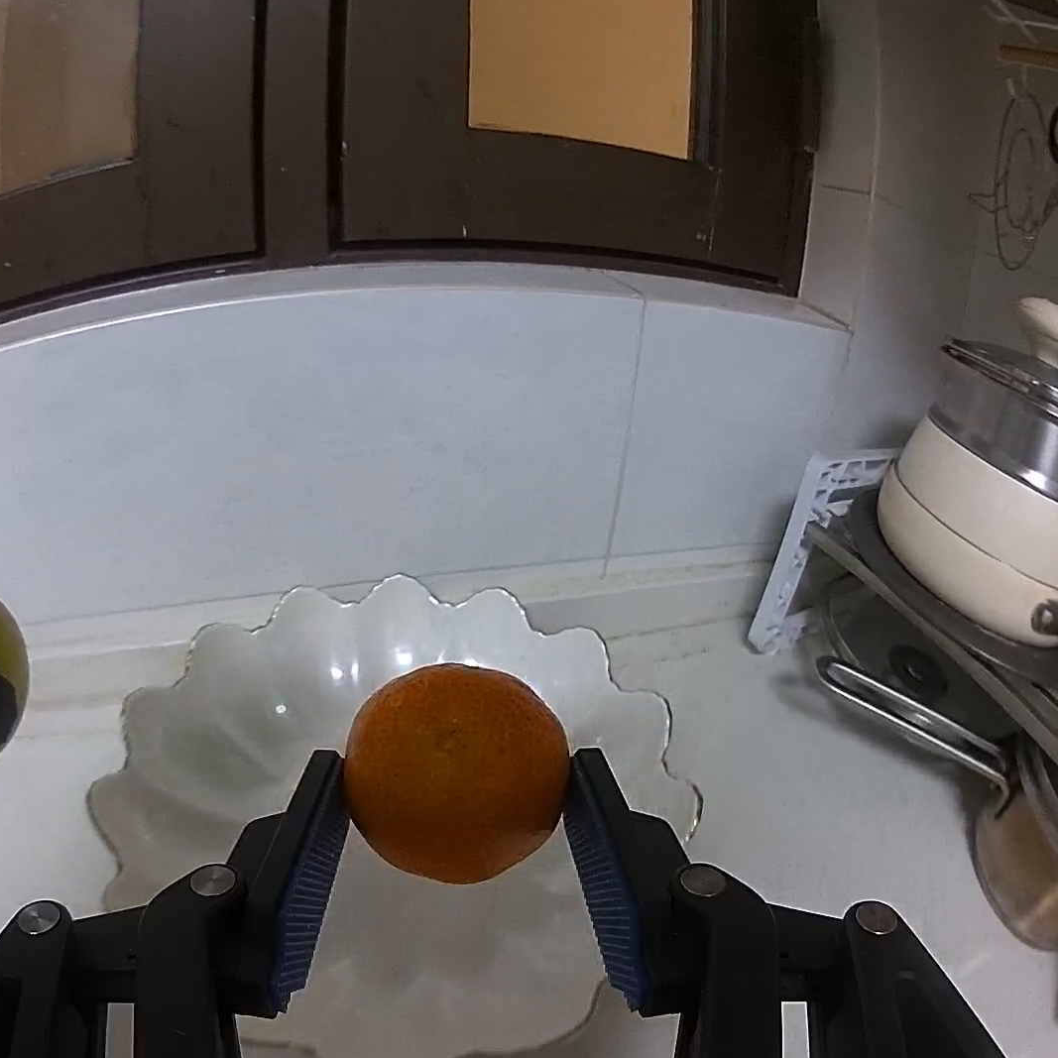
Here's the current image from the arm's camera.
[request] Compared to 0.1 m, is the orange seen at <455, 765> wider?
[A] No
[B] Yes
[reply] A
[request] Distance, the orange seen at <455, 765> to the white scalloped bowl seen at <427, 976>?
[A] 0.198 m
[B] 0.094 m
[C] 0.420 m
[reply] A
